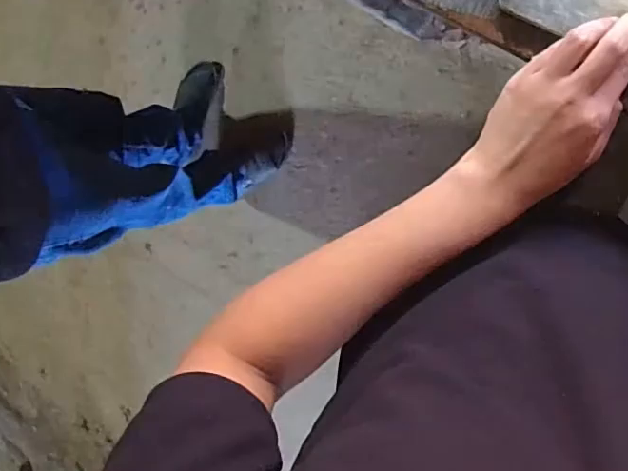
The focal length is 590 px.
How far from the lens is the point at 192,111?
157.1 cm

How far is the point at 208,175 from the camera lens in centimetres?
155.1

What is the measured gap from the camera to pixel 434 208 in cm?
40.1

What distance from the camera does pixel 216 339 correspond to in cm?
41.7

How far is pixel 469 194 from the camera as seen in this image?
1.298 ft

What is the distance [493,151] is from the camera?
39.0 cm

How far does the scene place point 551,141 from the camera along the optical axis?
0.35 meters

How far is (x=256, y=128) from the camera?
5.075 ft
